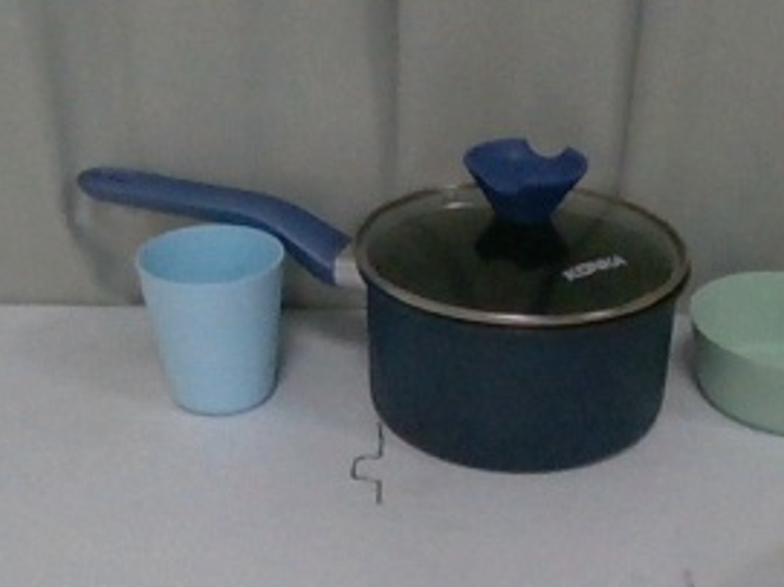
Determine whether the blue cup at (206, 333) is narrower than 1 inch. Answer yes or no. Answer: No
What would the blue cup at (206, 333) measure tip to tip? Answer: 4.0 inches
